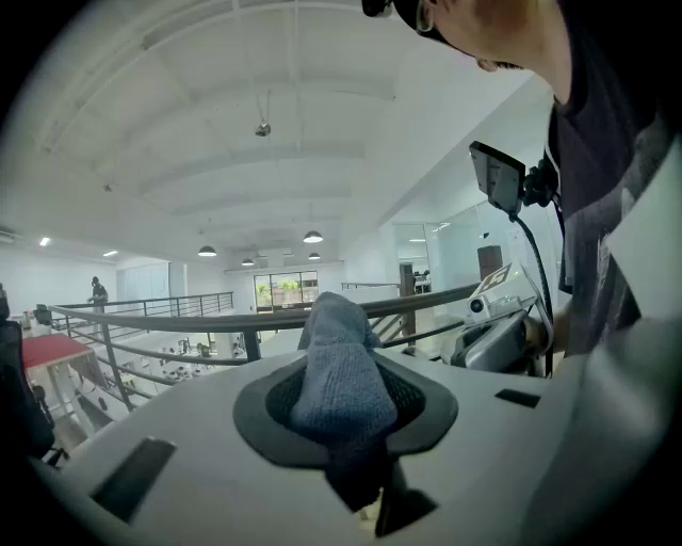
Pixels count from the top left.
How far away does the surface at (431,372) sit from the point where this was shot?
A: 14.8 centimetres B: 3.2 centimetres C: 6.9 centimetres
C
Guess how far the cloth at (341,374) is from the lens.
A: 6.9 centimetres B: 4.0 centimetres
A
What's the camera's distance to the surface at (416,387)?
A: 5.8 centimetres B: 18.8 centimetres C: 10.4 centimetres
A
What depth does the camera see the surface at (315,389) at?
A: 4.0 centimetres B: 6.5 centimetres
B
